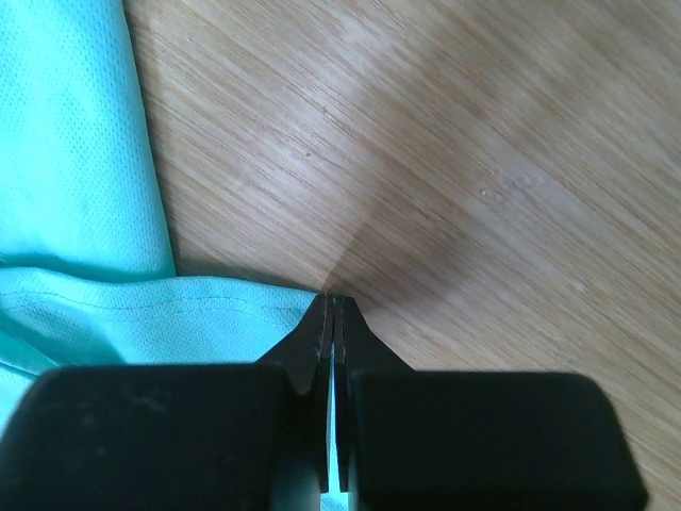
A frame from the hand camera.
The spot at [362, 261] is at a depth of 142 mm.
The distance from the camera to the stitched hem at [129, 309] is 150 mm.
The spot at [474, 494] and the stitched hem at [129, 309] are 148 mm apart.
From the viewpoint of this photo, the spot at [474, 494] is 29 mm away.
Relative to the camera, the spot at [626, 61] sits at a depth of 101 mm.
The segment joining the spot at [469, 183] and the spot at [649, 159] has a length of 47 mm.
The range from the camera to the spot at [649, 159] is 111 mm.
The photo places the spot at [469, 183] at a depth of 123 mm.
